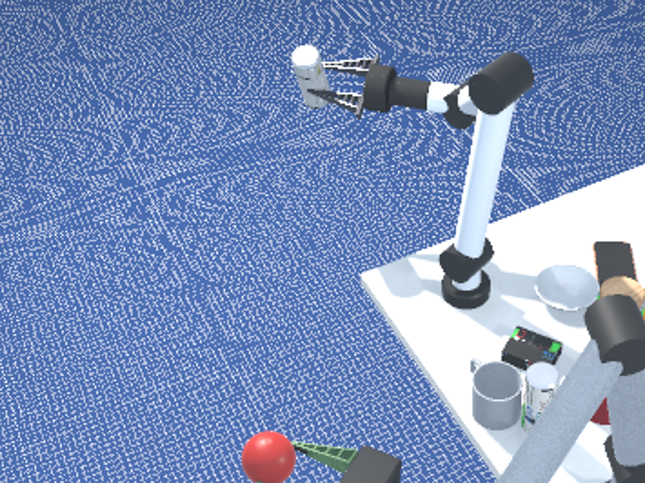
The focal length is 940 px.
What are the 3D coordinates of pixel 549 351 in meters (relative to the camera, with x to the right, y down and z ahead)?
(0.391, 0.189, 1.598)

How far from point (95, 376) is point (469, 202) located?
1329mm

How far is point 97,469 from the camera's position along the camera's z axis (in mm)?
2280

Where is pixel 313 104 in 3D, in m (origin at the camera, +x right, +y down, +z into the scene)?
(-0.017, -0.258, 1.759)

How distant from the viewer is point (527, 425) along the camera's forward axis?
149.4 centimetres

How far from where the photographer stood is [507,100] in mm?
1355

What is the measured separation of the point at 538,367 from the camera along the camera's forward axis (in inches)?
56.78

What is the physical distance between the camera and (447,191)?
291.2 cm

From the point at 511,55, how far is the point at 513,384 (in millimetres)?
540

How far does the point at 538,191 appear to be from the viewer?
287.2 centimetres

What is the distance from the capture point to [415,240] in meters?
2.762

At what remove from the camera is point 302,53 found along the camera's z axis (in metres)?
1.671
